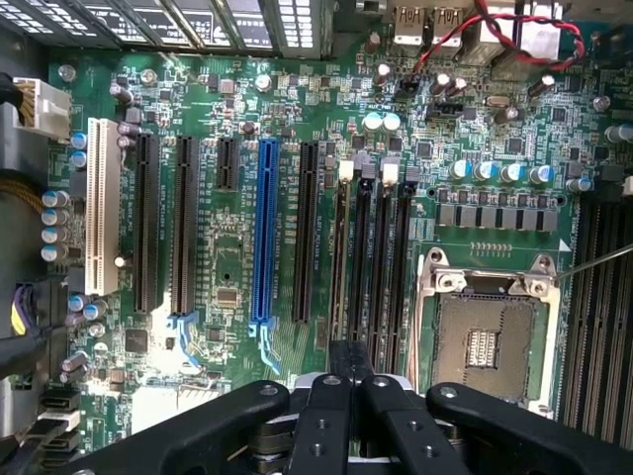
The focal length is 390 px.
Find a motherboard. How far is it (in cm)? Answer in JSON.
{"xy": [269, 210], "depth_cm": 19.2}
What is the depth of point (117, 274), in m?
0.197
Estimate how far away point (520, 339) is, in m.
0.201
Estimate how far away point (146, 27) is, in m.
0.173
